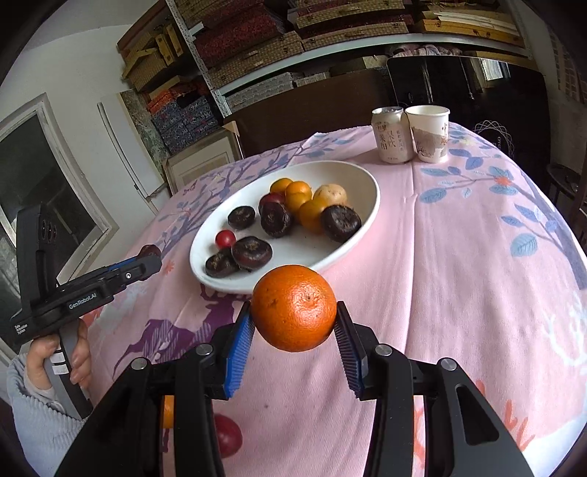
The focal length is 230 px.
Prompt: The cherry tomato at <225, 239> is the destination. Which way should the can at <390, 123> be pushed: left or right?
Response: left

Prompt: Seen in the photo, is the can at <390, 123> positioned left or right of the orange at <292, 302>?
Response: right

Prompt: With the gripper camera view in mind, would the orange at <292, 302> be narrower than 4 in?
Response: yes

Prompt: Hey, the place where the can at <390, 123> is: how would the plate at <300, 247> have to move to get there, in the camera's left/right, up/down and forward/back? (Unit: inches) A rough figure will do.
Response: 5 in to the right, 8 in up, 1 in forward

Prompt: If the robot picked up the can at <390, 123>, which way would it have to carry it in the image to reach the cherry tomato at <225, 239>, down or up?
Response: down

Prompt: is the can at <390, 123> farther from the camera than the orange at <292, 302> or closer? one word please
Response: farther

